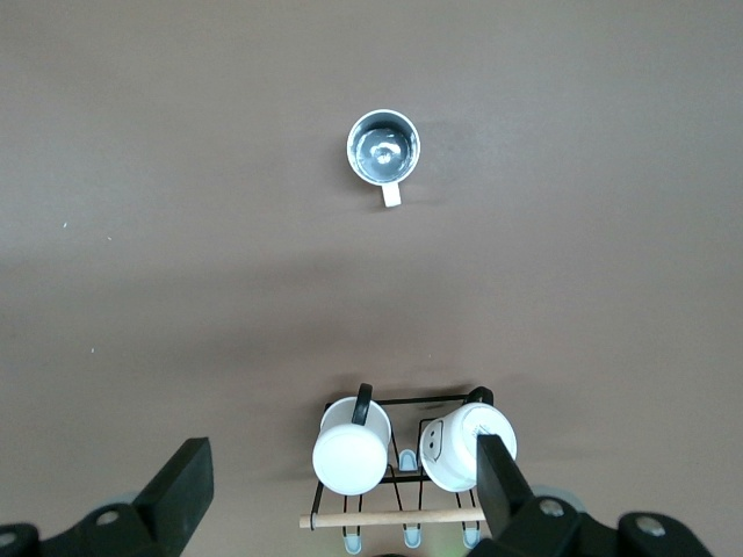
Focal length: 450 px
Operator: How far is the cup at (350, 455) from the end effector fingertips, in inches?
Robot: The gap is 16.1 inches.
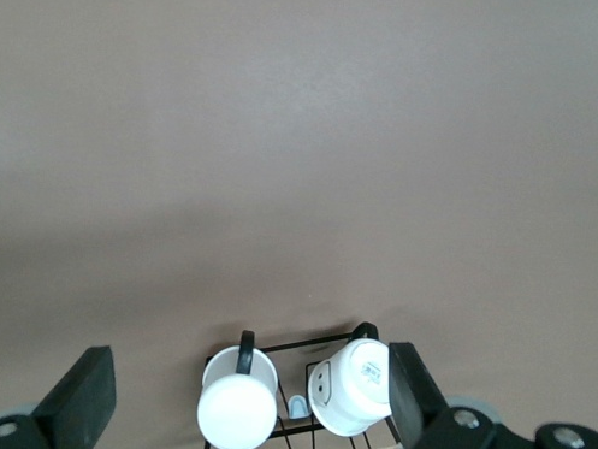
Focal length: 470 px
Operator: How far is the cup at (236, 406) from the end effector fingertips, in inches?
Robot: The gap is 16.5 inches.
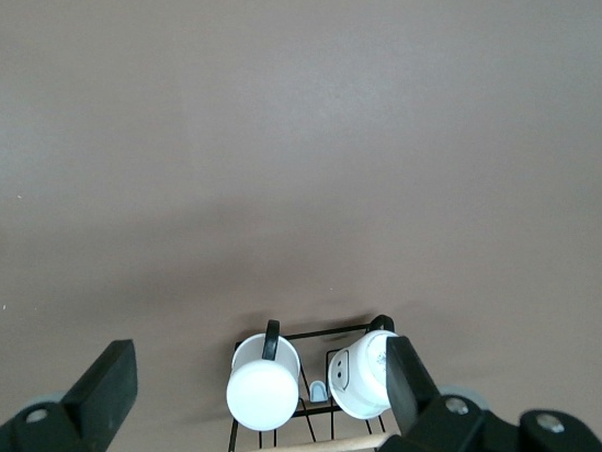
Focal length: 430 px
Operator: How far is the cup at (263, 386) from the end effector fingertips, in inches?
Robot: The gap is 16.2 inches.
